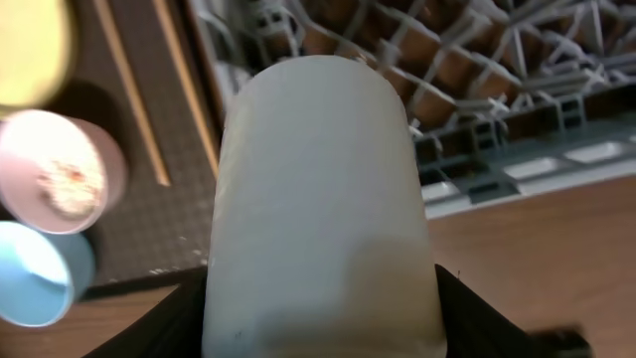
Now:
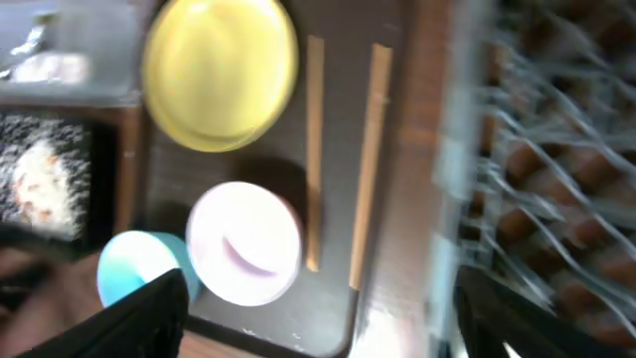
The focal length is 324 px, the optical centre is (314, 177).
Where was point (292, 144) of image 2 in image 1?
[105, 72]
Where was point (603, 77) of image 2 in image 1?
out of view
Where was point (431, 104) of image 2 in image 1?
out of view
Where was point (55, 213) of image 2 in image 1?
out of view
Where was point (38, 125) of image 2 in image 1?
out of view
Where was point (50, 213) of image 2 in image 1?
out of view
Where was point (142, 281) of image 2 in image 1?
[39, 278]
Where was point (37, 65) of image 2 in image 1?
out of view
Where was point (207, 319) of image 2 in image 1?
[116, 280]
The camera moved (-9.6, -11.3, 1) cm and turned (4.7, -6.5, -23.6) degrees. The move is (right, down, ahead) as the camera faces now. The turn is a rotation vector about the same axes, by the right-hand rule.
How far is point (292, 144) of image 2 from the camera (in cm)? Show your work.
In image 1: (105, 72)
Lens distortion: small
Corrected for the turn = (105, 72) rotated by (-4.7, 6.5, 23.6) degrees = (206, 44)
Disparity in y = 44 - 144 = -100 px
Pixels from centre = 44 - 177 = -133 px
Depth = (focal length · move down - pixels from centre · move ahead) / disparity = (324 · (-11.3) - (-133) · 1) / (-100) = (-3661.2 - (-133)) / (-100) = -3528.2 / (-100) = 35.3 cm
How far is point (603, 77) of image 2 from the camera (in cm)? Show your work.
In image 1: out of view, so can't triangulate
Depth ≈ 24.7 cm
